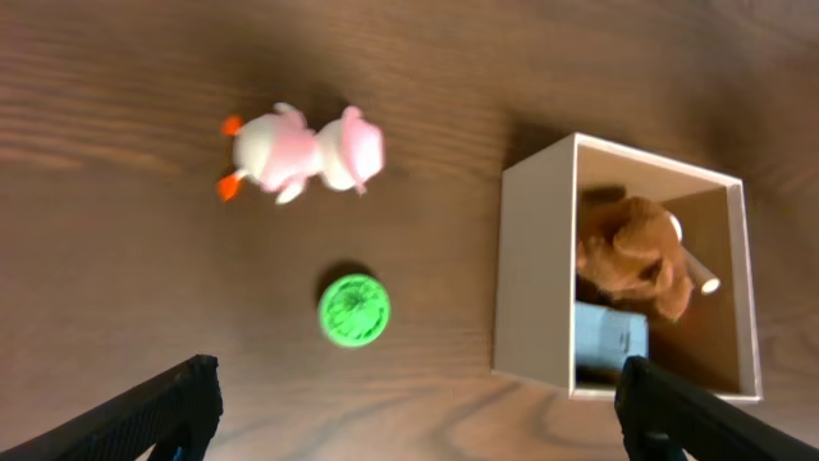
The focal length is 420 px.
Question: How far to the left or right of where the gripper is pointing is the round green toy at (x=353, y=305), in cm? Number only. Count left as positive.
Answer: +4.3

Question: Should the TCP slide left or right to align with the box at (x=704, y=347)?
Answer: right

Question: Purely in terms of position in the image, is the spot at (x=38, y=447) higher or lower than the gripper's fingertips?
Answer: lower

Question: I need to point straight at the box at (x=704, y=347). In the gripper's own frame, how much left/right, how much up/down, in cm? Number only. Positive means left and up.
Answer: -26.0, -18.2

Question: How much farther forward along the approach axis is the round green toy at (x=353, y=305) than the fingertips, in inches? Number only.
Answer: 7.2

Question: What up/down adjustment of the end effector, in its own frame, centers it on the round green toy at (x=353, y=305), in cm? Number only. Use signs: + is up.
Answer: -11.3

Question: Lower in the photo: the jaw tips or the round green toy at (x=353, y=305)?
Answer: the jaw tips

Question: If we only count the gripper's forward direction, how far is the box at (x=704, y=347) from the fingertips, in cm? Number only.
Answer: 21.3

